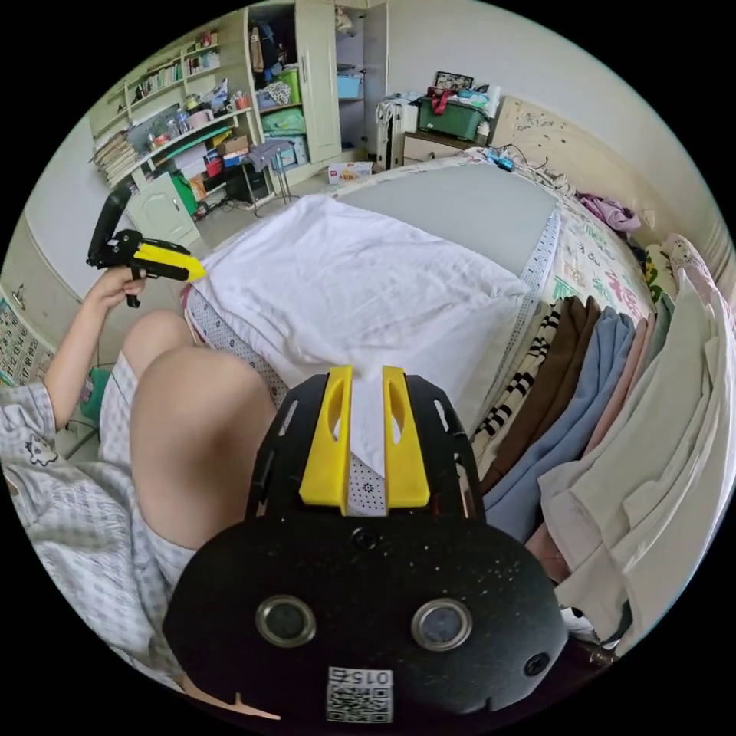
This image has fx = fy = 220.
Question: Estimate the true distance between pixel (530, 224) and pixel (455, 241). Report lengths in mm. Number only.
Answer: 462

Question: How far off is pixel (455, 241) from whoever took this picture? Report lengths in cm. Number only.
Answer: 45.1

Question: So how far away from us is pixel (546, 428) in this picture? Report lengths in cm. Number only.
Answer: 25.0

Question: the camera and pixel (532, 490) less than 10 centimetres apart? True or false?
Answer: false

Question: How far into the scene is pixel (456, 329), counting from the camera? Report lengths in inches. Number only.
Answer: 12.9

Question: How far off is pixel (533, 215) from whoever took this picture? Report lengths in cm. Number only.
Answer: 59.1

